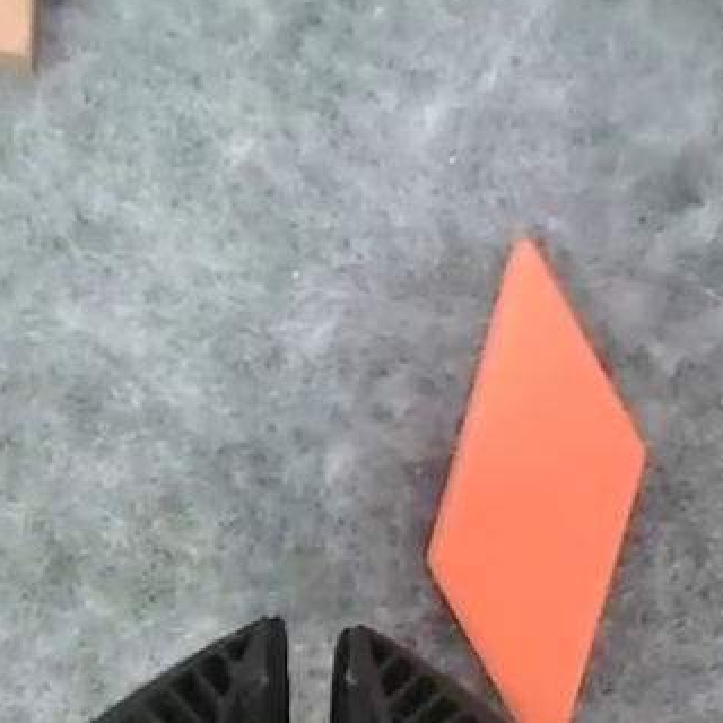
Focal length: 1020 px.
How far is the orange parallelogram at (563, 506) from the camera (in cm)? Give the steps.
Physical span: about 2.6 cm
Edges: (448, 474), (629, 525)
Span in the image = sqrt((629 - 448)^2 + (525 - 474)^2) = 188 px
Distance = focal length * physical span / span in the image = 1020 * 2.6 / 188 = 14.1 cm
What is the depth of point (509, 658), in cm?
14.4
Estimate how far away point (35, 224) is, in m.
0.14
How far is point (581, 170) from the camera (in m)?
0.15
